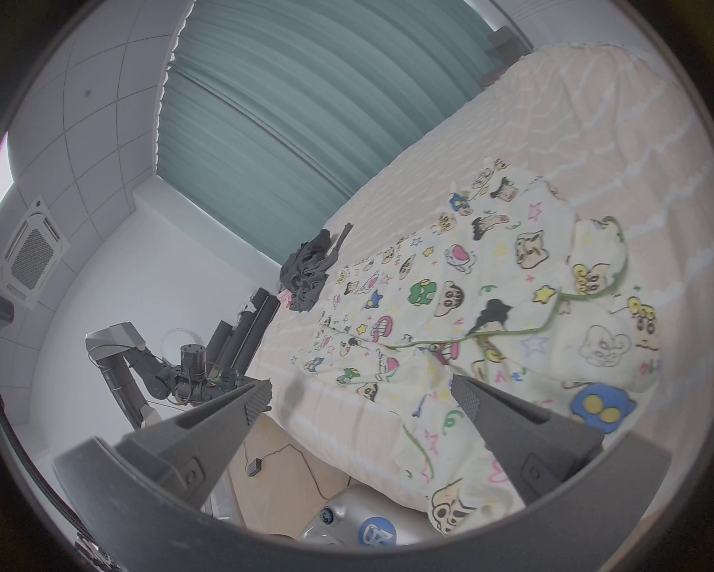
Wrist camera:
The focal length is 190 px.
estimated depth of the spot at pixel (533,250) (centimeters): 16.0
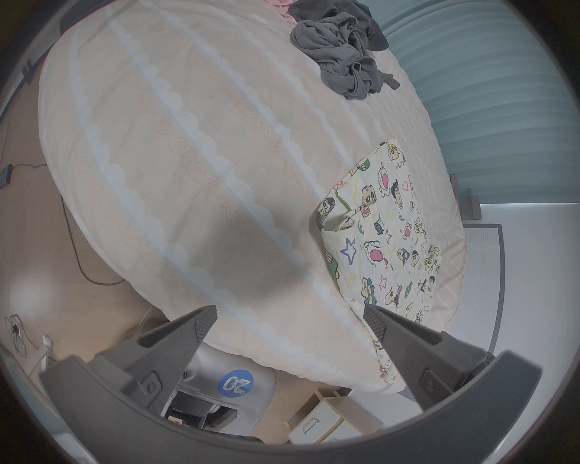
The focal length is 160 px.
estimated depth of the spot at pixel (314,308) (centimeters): 17.6
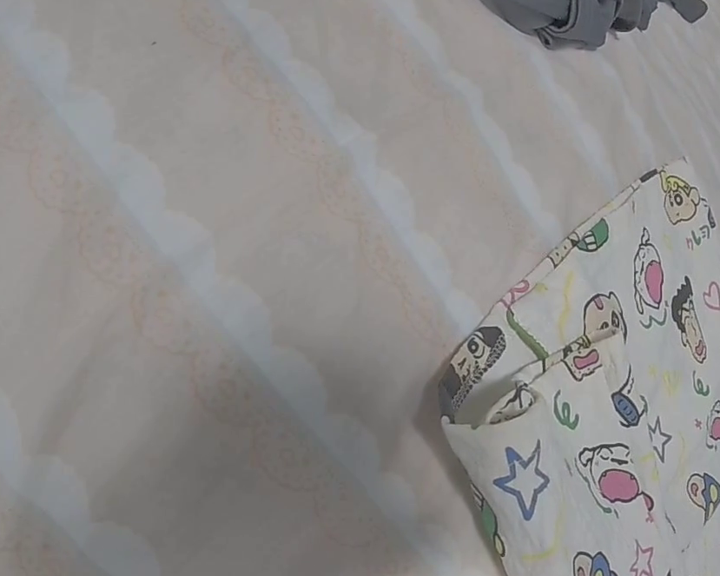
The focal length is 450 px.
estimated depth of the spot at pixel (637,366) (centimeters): 23.6
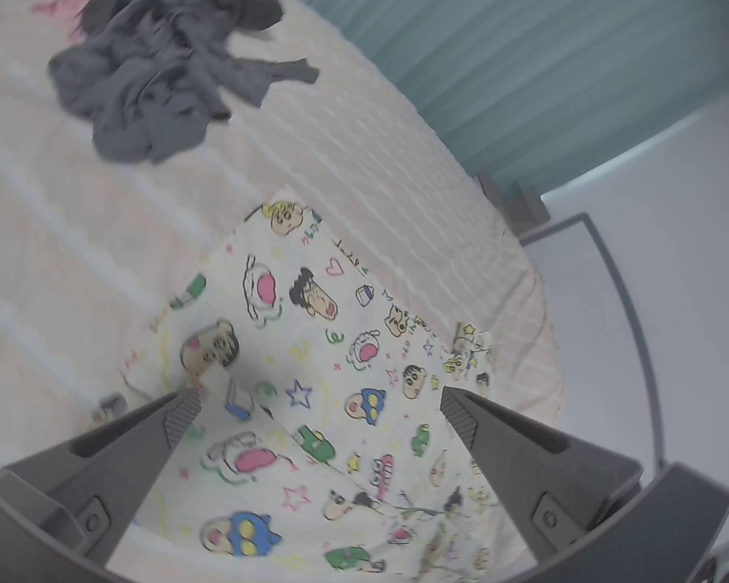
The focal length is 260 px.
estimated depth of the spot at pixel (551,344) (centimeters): 75.7
